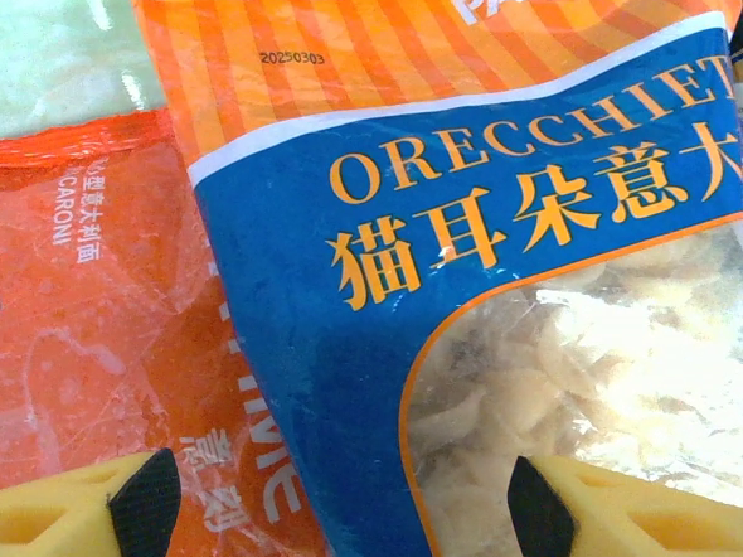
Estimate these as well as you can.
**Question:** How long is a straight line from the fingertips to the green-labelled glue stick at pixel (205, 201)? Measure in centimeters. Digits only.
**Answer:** Not in the image

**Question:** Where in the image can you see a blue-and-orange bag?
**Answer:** (353, 308)

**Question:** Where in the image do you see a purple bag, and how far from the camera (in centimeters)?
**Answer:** Can't see any purple bag

